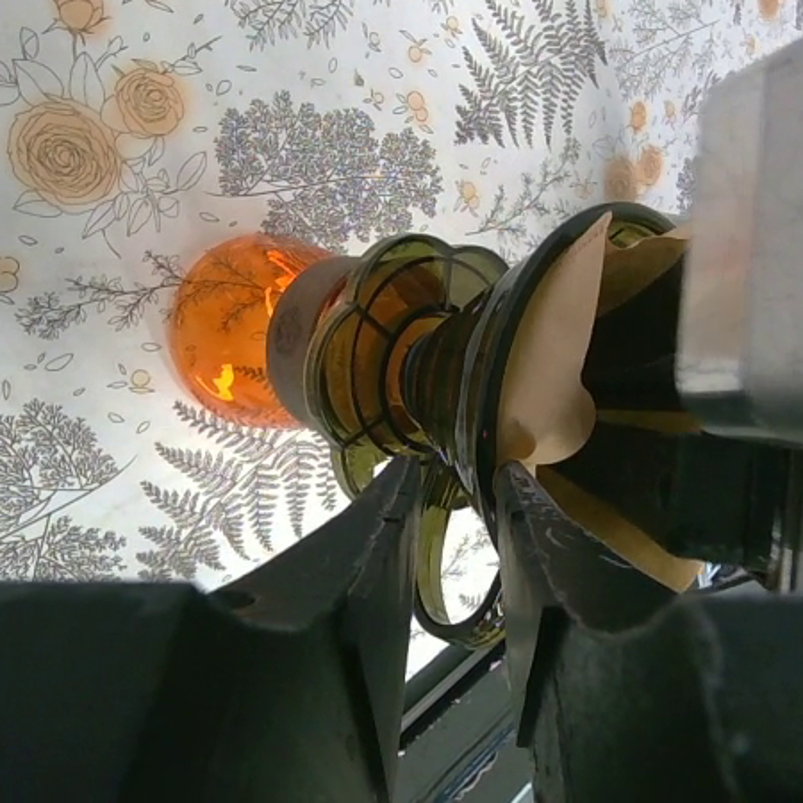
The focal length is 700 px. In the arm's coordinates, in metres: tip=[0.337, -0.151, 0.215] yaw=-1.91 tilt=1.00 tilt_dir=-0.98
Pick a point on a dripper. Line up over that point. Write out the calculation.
Dripper: at (389, 348)
Spot straight below the gripper: (134, 377)
Error right in the image ≈ 0.023 m
Error up in the image ≈ 0.022 m
Image right, in the arm's axes = (cos(yaw), sin(yaw)) = (cos(-1.91), sin(-1.91)) = (-0.333, -0.943)
Image up, in the arm's axes = (-sin(yaw), cos(yaw)) = (0.943, -0.333)
Move = error right × image right + error up × image up = 0.023 × (-0.333, -0.943) + 0.022 × (0.943, -0.333) = (0.013, -0.029) m
Target = tip + move = (0.337, -0.151) + (0.013, -0.029) = (0.350, -0.180) m
Distance to move = √(0.013² + (-0.029)²) = 0.032 m
Lined up before moving (within 0.02 m)? 0.032 ≥ 0.02, so no
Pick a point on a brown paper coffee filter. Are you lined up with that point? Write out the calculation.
Brown paper coffee filter: at (552, 375)
Spot straight below the gripper: (134, 377)
Error right in the image ≈ 0.013 m
Error up in the image ≈ 0.021 m
Image right, in the arm's axes = (cos(yaw), sin(yaw)) = (cos(-1.91), sin(-1.91)) = (-0.333, -0.943)
Image up, in the arm's axes = (-sin(yaw), cos(yaw)) = (0.943, -0.333)
Move = error right × image right + error up × image up = 0.013 × (-0.333, -0.943) + 0.021 × (0.943, -0.333) = (0.015, -0.019) m
Target = tip + move = (0.337, -0.151) + (0.015, -0.019) = (0.352, -0.170) m
Distance to move = √(0.015² + (-0.019)²) = 0.024 m
Lined up (within 0.02 m)? 0.024 ≥ 0.02, so no
